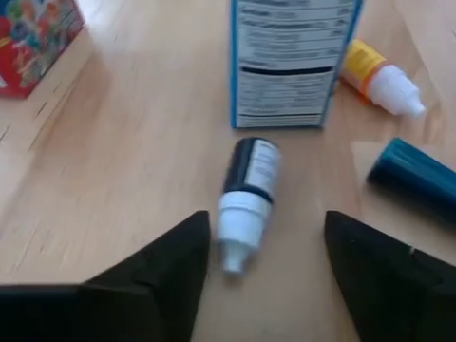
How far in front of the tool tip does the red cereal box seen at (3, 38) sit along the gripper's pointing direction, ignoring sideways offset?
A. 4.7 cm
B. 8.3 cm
A. 4.7 cm
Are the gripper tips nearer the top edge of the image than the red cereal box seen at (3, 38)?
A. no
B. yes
A. no
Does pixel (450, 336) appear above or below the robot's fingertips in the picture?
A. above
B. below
B. below
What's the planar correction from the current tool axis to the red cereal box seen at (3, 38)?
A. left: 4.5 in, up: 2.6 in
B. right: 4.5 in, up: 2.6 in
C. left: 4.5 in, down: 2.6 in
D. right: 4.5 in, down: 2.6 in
A. left: 4.5 in, up: 2.6 in
